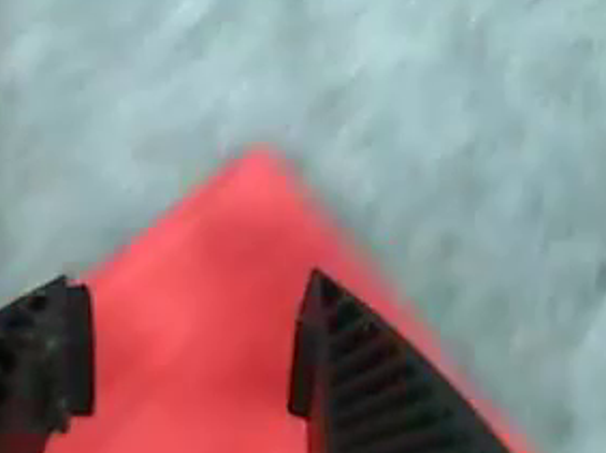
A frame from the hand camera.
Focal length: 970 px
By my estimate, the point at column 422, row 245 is 16.2 cm from the camera.
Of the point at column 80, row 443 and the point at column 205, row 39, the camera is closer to the point at column 205, row 39.
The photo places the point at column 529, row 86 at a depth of 15.1 cm.
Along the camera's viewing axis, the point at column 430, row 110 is 15.1 cm out.
